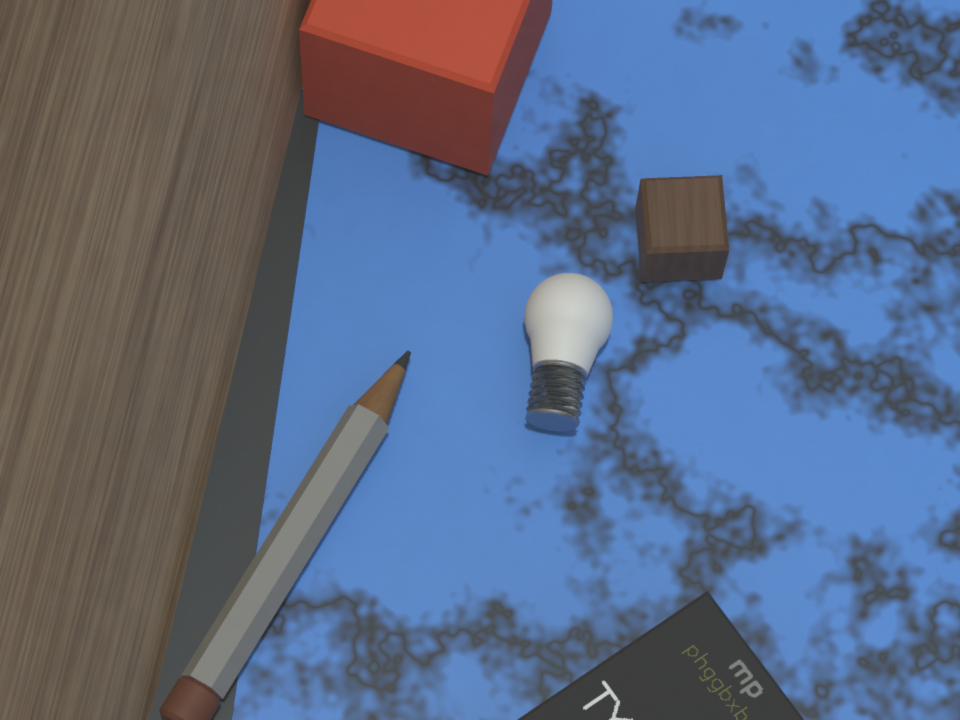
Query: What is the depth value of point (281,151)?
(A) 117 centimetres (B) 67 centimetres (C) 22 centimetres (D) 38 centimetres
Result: (B) 67 centimetres
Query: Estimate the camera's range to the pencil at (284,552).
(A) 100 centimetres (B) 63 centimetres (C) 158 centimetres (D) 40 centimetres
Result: (B) 63 centimetres
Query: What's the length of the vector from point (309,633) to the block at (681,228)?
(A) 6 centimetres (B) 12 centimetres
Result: (B) 12 centimetres
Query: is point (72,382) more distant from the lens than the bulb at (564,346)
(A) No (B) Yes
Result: (A) No
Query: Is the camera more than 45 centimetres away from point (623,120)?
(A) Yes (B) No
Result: (A) Yes
